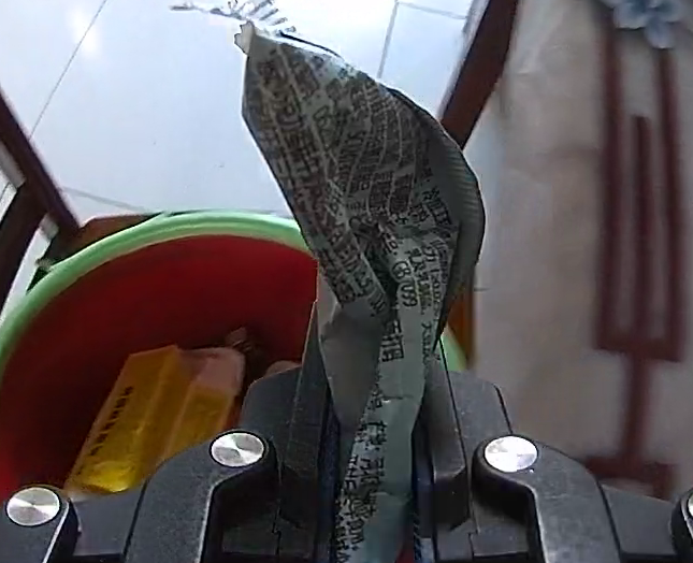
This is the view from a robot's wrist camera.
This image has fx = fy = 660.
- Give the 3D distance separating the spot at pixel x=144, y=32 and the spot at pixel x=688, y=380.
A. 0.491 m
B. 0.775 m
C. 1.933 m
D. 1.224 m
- D. 1.224 m
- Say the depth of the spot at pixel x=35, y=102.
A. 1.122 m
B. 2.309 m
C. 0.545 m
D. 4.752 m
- A. 1.122 m
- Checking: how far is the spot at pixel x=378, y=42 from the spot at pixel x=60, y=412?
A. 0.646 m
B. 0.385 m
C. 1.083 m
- C. 1.083 m
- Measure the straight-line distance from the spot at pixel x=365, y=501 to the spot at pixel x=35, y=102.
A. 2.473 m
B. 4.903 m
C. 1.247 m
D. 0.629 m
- C. 1.247 m
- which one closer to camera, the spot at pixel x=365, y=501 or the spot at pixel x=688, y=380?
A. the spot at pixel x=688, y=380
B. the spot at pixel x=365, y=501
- B. the spot at pixel x=365, y=501
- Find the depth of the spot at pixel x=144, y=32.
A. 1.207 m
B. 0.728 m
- A. 1.207 m
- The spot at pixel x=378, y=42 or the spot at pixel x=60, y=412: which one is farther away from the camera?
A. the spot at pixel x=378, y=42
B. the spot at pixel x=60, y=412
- A. the spot at pixel x=378, y=42
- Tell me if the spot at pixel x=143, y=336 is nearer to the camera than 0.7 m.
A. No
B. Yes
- B. Yes
